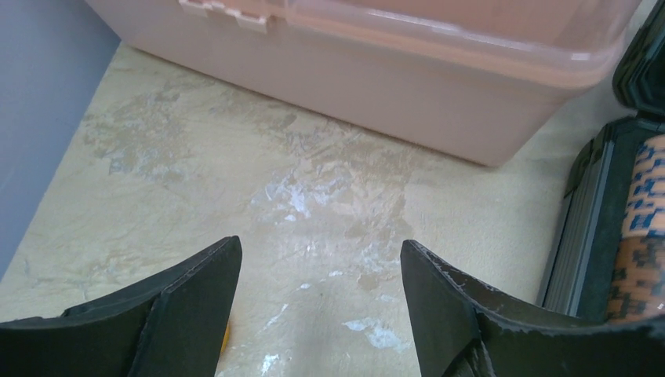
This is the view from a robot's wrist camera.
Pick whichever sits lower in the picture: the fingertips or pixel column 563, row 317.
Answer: Pixel column 563, row 317
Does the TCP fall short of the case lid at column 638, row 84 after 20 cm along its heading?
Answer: No
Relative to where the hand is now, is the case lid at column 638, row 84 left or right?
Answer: right
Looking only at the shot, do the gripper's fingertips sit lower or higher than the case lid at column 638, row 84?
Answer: Lower
